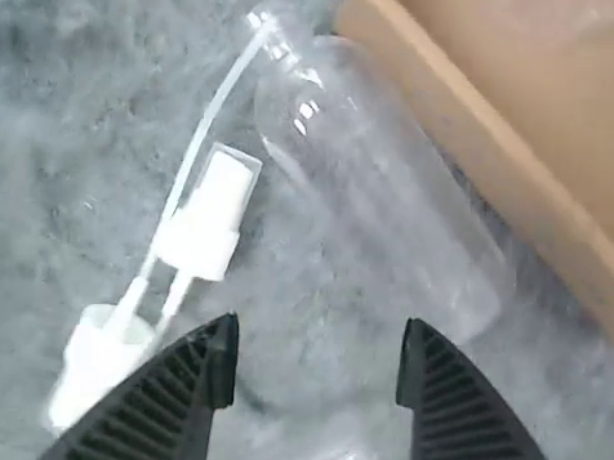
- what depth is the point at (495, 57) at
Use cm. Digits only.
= 22
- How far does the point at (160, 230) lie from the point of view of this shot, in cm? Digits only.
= 21
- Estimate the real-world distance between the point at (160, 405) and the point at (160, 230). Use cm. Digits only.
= 11
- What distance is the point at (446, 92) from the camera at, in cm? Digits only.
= 17
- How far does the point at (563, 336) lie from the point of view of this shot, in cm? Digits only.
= 22
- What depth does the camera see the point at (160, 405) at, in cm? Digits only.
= 10
